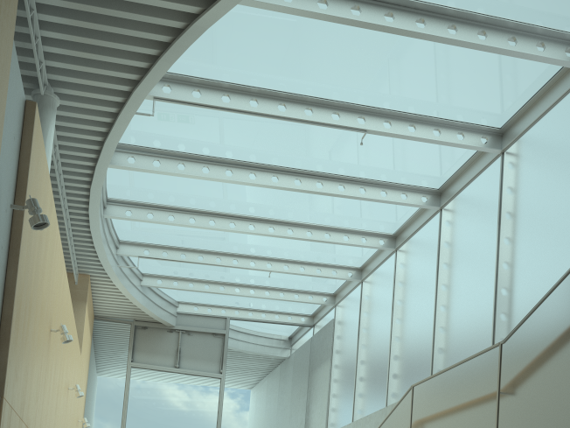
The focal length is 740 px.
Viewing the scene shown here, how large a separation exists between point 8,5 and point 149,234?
8395 mm

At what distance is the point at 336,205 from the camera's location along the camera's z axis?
11.5m

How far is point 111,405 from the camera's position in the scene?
1533cm

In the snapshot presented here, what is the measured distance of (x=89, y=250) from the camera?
40.2ft

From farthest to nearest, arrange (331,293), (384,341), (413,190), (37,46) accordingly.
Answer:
(331,293) > (384,341) > (413,190) > (37,46)

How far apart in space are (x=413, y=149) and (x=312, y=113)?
1.58 m

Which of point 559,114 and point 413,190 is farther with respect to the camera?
point 413,190

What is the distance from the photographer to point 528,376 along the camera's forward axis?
4475 mm

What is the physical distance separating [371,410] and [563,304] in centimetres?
813

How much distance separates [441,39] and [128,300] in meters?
9.03

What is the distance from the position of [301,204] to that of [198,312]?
5907 mm

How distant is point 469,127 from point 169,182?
4086mm

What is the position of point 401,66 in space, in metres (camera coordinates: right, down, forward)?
(1.17, -1.38, 8.28)

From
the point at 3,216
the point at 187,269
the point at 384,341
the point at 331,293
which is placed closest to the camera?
the point at 3,216

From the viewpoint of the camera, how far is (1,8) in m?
4.35

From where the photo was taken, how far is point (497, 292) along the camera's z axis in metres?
8.59

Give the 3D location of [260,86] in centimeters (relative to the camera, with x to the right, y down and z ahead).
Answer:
(-24, -124, 869)

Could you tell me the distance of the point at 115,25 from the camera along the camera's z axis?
276 inches

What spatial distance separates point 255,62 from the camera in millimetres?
8310

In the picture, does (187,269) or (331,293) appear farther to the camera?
(331,293)

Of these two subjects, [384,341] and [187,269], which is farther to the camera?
[187,269]

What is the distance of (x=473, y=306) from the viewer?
9.11m

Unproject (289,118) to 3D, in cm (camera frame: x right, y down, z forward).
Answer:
(6, -95, 881)
